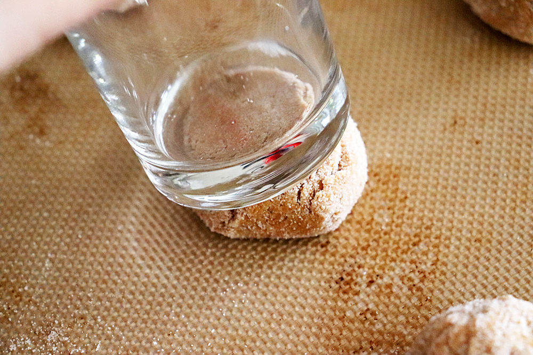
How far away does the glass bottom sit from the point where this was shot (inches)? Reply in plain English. The depth at the glass bottom is 7.9 inches.
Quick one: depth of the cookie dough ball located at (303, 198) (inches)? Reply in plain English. From where the picture was taken, the cookie dough ball located at (303, 198) is about 8.6 inches away.
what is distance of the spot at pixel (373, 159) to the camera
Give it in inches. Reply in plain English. The spot at pixel (373, 159) is at a depth of 9.7 inches.
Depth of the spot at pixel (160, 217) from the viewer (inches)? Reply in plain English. The camera's distance to the spot at pixel (160, 217) comes out to 9.6 inches.
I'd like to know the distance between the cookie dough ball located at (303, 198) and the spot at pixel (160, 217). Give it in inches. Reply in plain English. The real-world distance between the cookie dough ball located at (303, 198) and the spot at pixel (160, 217) is approximately 1.9 inches.
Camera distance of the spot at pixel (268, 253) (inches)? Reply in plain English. The spot at pixel (268, 253) has a depth from the camera of 9.1 inches.
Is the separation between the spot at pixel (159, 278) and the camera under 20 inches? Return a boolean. true
